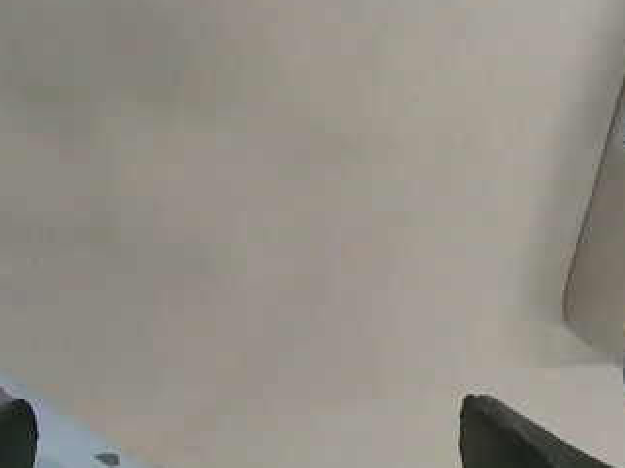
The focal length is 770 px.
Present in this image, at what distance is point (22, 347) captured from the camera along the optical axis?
0.230 m

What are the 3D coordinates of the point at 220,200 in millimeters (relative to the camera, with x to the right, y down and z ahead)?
(-29, -10, 238)

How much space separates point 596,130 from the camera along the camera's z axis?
285mm

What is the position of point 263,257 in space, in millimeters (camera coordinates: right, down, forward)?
(-16, 8, 252)

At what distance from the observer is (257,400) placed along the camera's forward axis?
0.891 feet

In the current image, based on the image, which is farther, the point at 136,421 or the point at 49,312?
the point at 136,421

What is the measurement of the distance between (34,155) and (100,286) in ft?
0.149

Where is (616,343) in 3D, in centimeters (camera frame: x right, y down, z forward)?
(11.2, 4.1, 28.3)

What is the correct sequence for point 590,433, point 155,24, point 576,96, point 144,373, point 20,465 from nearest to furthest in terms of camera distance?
point 20,465
point 155,24
point 144,373
point 576,96
point 590,433

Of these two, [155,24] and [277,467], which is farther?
[277,467]

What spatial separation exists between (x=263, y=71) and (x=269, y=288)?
7.2 centimetres

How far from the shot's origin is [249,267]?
25.1 cm

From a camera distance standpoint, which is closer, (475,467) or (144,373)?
(475,467)

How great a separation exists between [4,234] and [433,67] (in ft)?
0.465

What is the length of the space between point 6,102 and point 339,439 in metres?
0.173

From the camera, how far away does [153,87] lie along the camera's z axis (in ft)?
0.714

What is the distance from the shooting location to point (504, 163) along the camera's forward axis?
0.275 meters

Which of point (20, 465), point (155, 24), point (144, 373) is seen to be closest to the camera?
point (20, 465)

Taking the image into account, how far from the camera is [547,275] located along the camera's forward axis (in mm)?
303

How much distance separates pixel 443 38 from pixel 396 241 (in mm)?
70

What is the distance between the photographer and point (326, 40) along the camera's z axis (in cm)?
23.2

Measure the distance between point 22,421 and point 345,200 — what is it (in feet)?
0.468

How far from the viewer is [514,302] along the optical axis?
0.302 m
